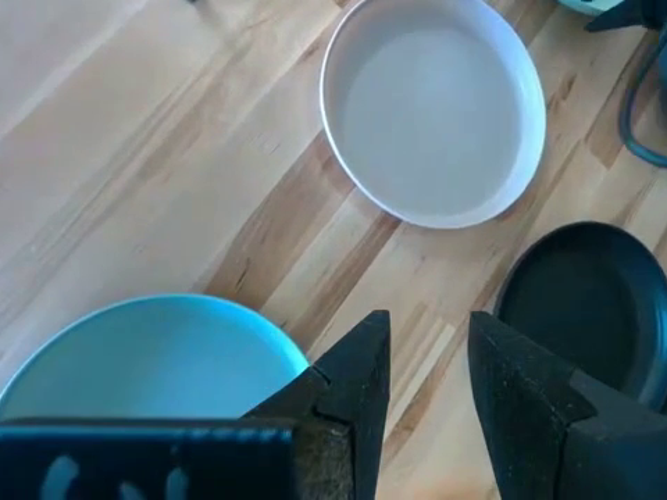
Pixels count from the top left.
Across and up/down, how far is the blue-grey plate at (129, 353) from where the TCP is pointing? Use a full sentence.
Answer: In the plane at right angles to the fingers, the tool must move to align with the blue-grey plate at (129, 353) by 6.8 inches left and 3.8 inches down.
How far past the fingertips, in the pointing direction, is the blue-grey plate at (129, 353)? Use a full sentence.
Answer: In the gripper's forward direction, the gap from the tips to the blue-grey plate at (129, 353) measures 5.5 inches.
